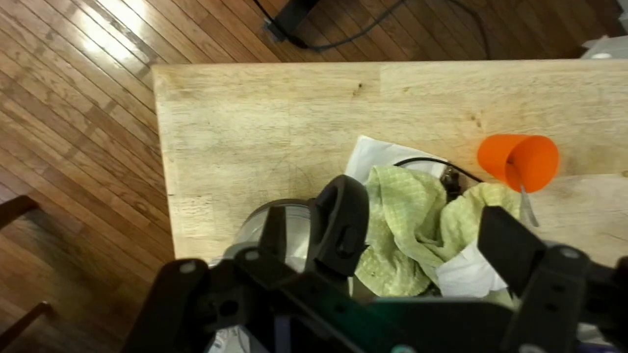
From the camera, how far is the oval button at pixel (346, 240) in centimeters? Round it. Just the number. 34
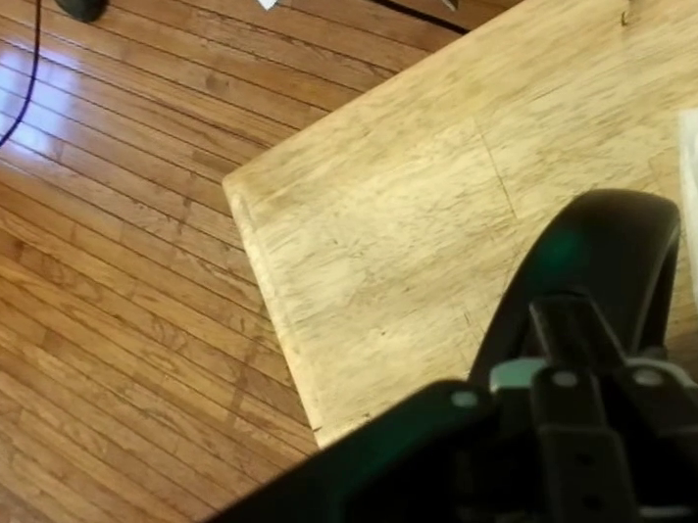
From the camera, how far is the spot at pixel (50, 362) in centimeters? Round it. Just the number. 193
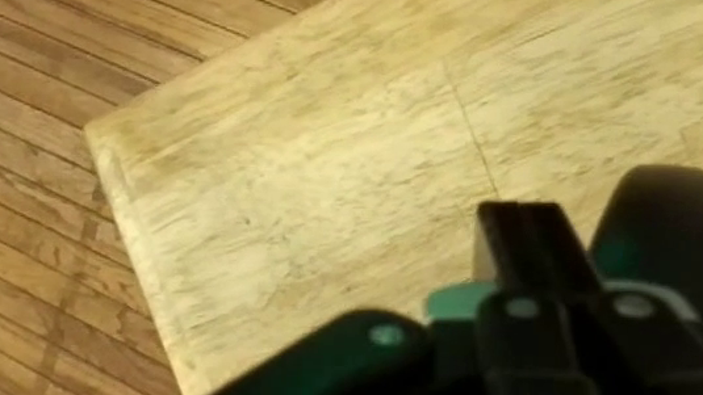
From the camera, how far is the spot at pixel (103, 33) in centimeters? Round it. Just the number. 150
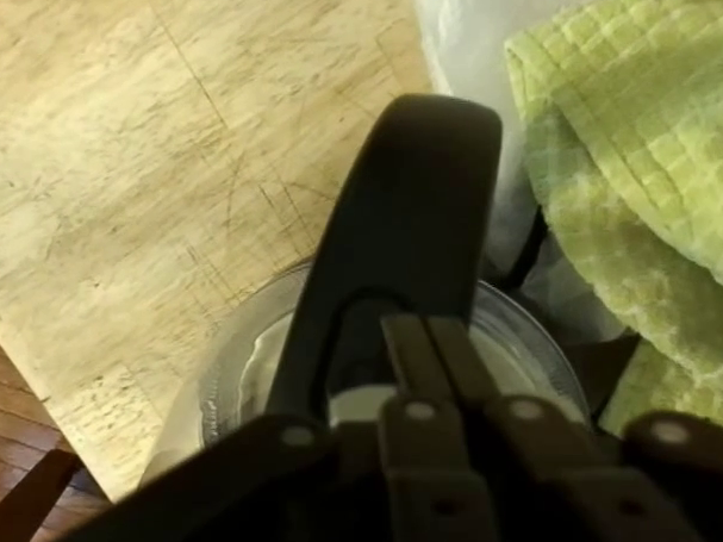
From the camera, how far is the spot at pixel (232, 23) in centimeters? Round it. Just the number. 36
